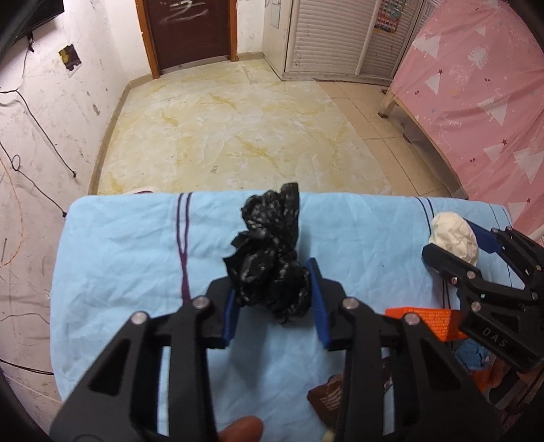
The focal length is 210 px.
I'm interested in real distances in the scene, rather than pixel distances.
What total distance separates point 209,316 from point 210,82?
6.351 feet

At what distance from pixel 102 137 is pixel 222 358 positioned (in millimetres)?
1676

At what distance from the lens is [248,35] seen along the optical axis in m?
1.52

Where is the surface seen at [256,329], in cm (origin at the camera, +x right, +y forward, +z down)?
(-1.1, 11.1, 6.8)

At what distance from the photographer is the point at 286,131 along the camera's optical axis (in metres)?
1.26

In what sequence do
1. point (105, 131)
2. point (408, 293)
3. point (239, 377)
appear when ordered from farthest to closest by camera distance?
point (105, 131)
point (408, 293)
point (239, 377)

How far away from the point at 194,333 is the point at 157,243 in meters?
0.09

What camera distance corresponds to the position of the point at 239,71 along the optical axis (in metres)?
1.61

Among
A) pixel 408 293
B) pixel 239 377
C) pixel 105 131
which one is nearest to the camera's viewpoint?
pixel 239 377

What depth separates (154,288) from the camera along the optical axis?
113 millimetres

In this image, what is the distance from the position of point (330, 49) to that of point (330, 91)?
0.41 m

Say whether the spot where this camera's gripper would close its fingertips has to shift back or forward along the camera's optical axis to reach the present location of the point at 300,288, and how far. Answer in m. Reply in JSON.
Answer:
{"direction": "back", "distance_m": 0.028}

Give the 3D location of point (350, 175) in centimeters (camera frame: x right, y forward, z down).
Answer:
(43.2, 114.0, -22.7)

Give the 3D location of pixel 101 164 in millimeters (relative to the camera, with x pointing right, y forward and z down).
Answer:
(-1189, 1039, -345)

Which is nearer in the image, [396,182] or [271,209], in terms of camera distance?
[271,209]

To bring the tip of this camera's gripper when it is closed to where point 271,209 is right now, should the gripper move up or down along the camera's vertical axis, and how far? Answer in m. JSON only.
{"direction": "up", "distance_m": 0.038}

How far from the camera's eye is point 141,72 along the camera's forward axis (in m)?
1.45

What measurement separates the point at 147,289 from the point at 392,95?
177.9 centimetres

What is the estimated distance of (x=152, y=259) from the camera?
121 millimetres

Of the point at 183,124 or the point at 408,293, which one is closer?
the point at 408,293

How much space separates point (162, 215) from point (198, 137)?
122.9 cm

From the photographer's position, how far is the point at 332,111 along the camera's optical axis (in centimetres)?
140.2

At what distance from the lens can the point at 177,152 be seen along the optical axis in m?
1.13

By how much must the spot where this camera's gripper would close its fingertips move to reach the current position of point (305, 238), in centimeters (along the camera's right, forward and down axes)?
(2.0, 0.7, -1.9)

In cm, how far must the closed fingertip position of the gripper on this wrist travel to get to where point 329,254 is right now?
3.7

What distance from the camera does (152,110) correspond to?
131.0cm
